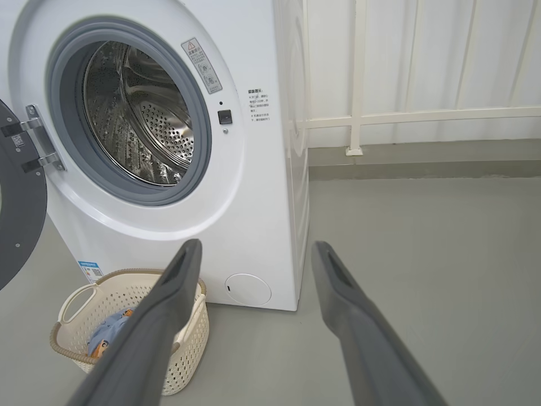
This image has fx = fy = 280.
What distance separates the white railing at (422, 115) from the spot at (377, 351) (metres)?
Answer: 1.33 m
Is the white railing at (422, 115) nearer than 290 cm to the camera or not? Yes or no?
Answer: Yes
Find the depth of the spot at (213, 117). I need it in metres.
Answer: 0.45 m
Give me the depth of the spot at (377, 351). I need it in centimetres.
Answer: 7 cm
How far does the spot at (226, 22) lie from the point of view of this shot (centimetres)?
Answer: 37 cm
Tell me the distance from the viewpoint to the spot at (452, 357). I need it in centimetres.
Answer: 54 cm
